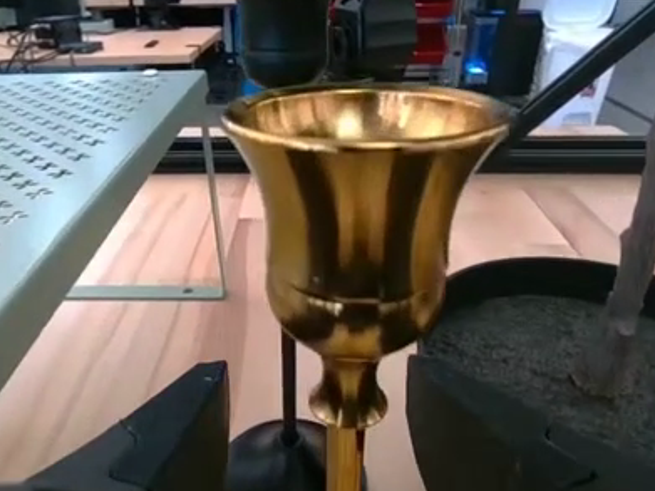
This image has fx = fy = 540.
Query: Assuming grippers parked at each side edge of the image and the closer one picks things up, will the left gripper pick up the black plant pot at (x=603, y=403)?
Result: no
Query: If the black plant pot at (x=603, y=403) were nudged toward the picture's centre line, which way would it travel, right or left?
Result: left
